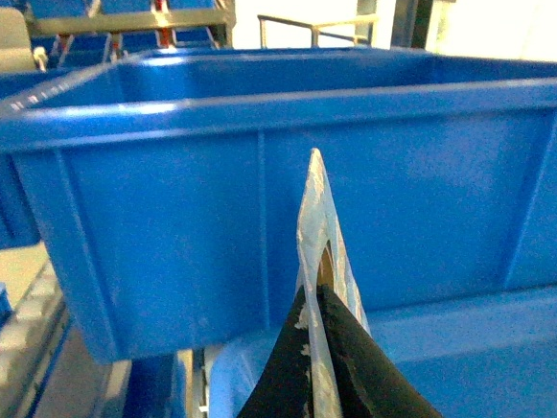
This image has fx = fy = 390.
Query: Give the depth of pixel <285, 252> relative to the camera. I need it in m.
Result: around 0.250 meters
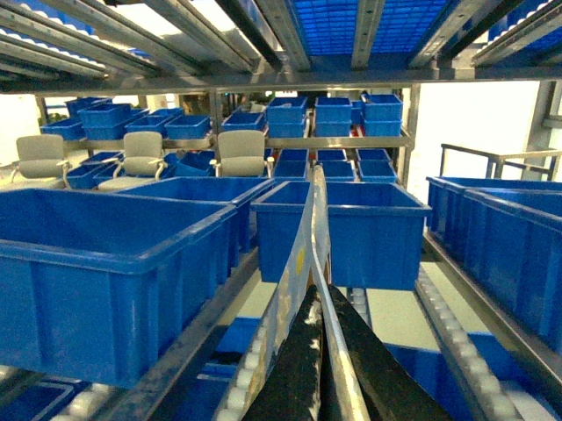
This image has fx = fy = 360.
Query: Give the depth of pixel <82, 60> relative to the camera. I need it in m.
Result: around 0.990 meters
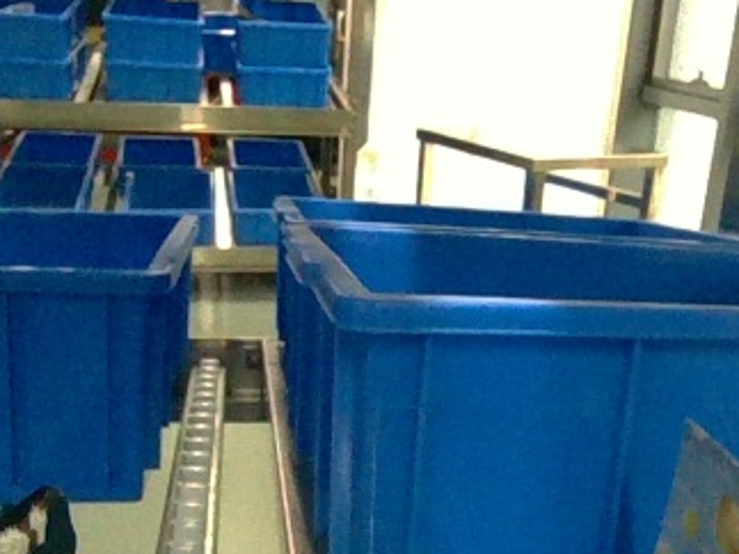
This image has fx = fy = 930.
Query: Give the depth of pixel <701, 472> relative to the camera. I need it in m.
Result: around 0.348 meters
